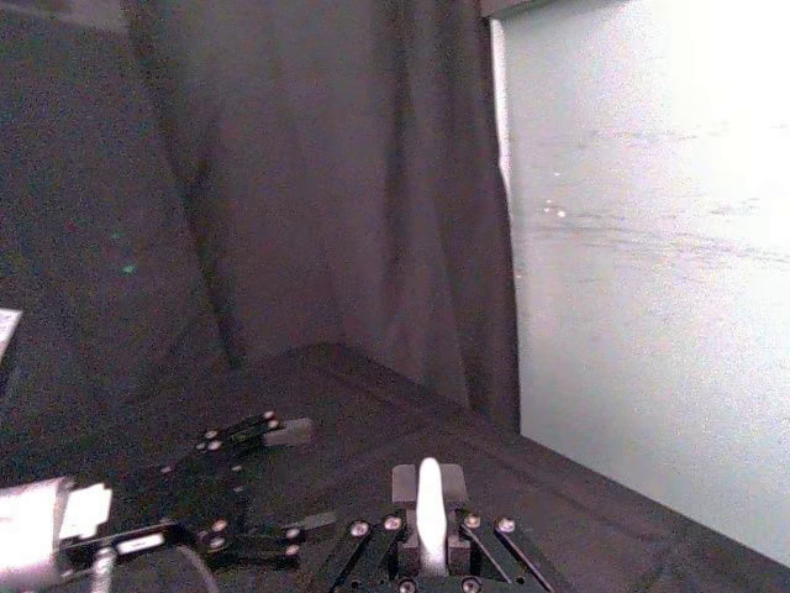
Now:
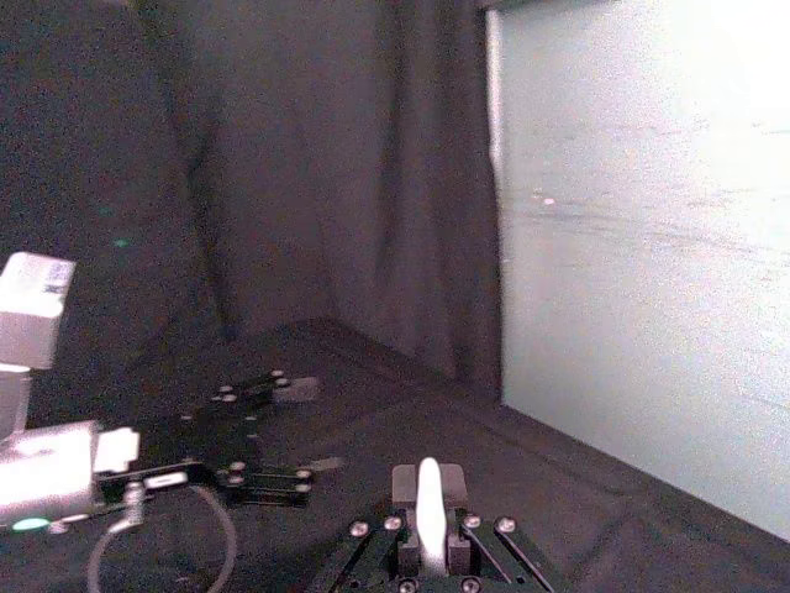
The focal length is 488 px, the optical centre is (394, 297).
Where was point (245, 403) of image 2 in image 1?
[232, 450]
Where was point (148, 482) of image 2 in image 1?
[121, 547]
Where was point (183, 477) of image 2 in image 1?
[160, 539]
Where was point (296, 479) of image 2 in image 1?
[285, 540]
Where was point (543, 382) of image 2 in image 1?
[563, 403]
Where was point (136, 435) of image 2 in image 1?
[108, 493]
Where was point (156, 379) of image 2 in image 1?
[155, 412]
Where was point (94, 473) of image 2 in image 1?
[58, 540]
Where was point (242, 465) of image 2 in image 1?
[225, 524]
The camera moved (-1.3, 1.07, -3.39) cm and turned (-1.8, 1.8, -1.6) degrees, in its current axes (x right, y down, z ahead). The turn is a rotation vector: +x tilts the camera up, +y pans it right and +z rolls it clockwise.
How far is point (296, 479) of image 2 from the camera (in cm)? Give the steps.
Same point in image 1: (285, 540)
Lens distortion: small
With the camera's turn undone = (285, 540) rotated by (1.8, -1.8, 1.6) degrees = (264, 520)
Shift in y = 520 - 479 = 41 px
Pixels from centre = 520 - 297 = 223 px
Depth = (focal length * move down - pixels from centre * move ahead) / shift = (488 * 1.07 - 223 * (-3.39)) / 41 = (522.16 - (-755.97)) / 41 = 1278.13 / 41 = 31.2 cm
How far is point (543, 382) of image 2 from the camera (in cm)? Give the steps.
Same point in image 1: (563, 403)
Lens distortion: small
With the camera's turn undone = (563, 403) rotated by (1.8, -1.8, 1.6) degrees = (542, 390)
Shift in y = 390 - 382 = 8 px, too small to triangulate
Estimated depth ≈ 90.2 cm
